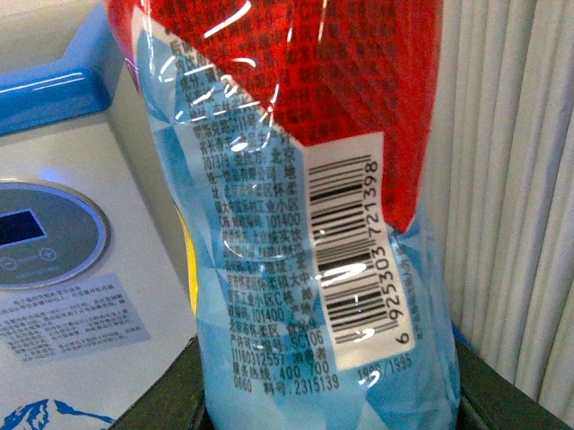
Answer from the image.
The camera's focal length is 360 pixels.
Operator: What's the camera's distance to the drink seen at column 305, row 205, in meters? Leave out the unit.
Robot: 0.062
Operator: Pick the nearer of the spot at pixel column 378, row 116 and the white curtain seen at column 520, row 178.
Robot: spot at pixel column 378, row 116
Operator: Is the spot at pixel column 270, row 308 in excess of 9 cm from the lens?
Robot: no
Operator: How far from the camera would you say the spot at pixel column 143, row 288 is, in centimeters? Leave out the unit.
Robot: 25.3
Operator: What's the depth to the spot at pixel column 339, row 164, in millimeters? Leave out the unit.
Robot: 62
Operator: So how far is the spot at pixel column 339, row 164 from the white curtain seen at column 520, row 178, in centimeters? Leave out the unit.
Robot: 43.2
